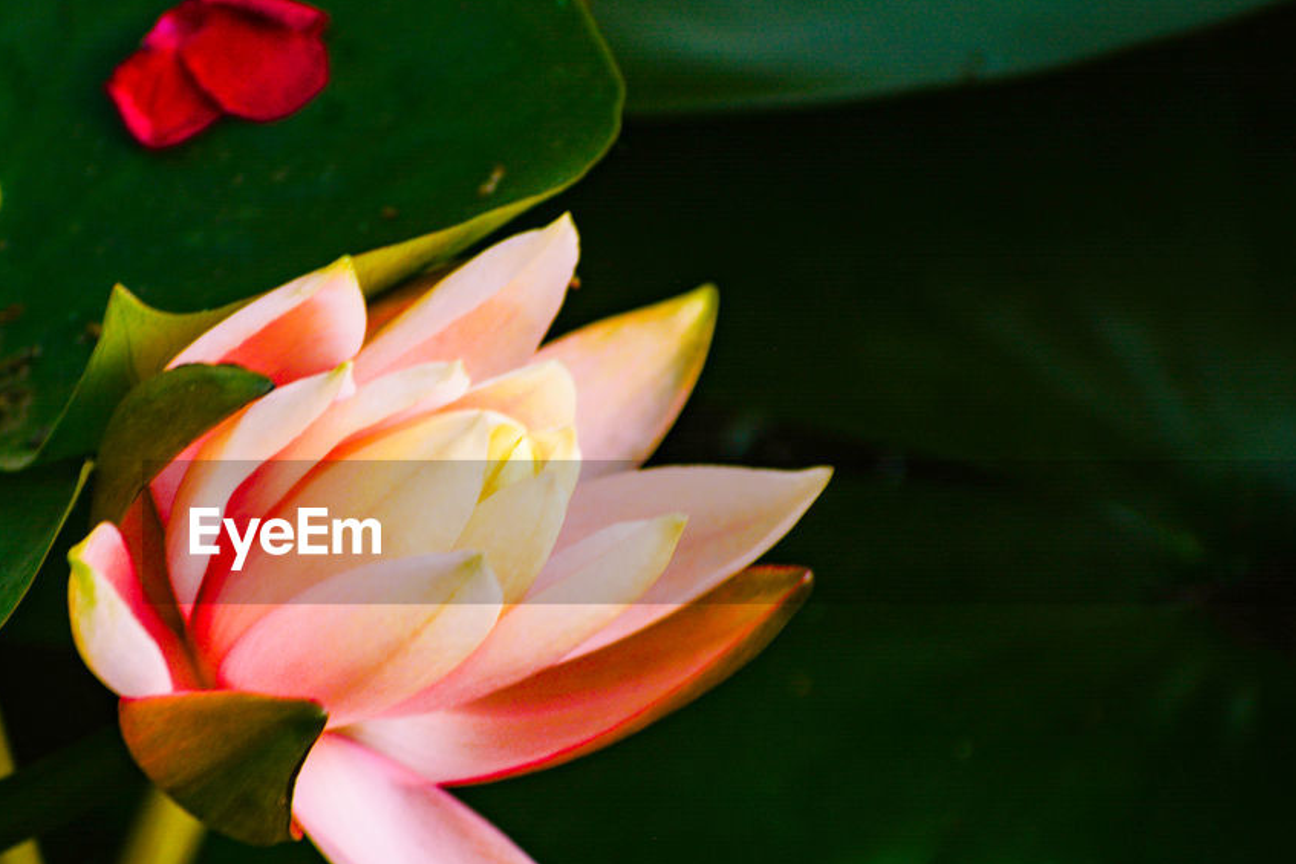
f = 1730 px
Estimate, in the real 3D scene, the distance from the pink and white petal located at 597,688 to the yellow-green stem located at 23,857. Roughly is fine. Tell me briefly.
Approximately 0.11 metres.

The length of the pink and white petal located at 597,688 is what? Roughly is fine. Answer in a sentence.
My estimate is 0.06 metres.

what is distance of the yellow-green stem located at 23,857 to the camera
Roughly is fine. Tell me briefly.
Estimated at 0.30 metres.

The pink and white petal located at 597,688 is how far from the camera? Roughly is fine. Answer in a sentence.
I'd say 0.25 metres.

